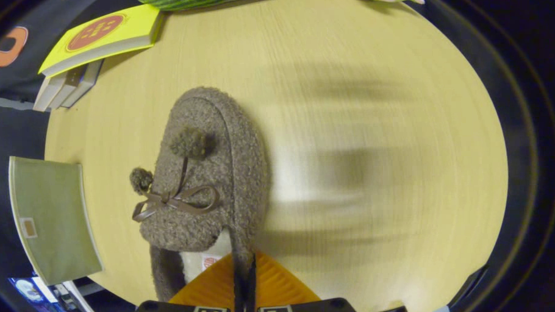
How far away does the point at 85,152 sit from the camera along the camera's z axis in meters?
0.24

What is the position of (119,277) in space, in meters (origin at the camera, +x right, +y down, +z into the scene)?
(-0.288, 0.263, 0.203)

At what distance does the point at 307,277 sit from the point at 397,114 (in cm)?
20.1

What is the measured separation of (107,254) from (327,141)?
42.3 cm

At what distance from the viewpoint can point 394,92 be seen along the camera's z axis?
6.50 inches

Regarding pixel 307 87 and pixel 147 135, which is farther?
pixel 147 135

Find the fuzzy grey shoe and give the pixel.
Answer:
[206, 183]

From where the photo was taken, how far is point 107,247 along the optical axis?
8.41 inches

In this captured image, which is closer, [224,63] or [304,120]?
[304,120]

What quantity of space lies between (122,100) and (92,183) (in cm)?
18.4

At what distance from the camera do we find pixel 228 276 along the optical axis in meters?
0.09

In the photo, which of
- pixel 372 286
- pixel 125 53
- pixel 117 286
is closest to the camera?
pixel 372 286

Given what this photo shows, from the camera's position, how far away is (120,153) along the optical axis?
219mm

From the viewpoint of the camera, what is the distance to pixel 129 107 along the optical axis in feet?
0.74

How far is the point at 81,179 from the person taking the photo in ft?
0.79

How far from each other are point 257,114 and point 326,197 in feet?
0.35

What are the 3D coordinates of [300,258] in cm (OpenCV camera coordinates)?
(2.7, 10.9, 16.1)

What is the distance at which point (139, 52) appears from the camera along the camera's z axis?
0.837ft

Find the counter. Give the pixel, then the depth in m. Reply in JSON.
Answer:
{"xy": [364, 103], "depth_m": 0.169}
